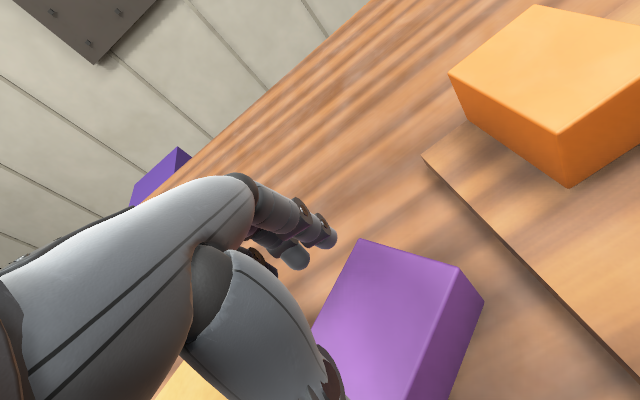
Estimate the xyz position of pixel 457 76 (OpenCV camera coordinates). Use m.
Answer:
(0.094, -0.085, 0.232)

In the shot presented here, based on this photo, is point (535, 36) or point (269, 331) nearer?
point (269, 331)

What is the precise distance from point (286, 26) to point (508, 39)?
2524 millimetres

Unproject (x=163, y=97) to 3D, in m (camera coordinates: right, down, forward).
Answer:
(-1.155, -0.756, 2.498)

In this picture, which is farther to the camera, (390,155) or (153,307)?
(390,155)

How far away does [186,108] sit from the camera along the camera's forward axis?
2.60 m

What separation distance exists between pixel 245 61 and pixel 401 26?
2.30 m

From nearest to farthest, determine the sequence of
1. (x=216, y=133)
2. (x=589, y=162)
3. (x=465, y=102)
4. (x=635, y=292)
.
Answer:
(x=635, y=292)
(x=589, y=162)
(x=465, y=102)
(x=216, y=133)

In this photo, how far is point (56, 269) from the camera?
0.199 ft

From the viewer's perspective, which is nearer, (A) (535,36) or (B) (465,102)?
(A) (535,36)

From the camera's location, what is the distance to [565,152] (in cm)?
17.5

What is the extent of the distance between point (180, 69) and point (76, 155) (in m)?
1.06

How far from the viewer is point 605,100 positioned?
0.16 meters

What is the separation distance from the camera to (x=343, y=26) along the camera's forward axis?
569mm

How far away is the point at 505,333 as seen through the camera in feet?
0.62

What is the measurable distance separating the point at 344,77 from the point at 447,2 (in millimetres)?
153

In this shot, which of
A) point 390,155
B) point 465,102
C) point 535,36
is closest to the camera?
point 535,36

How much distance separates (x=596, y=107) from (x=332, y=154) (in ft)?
0.82

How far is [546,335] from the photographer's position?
178mm

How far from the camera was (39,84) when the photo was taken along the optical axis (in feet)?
7.41

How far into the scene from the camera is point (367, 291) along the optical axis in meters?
0.20

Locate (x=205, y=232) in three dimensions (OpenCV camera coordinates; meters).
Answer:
(-0.031, 0.009, 0.091)

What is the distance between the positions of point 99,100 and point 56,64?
0.31 meters
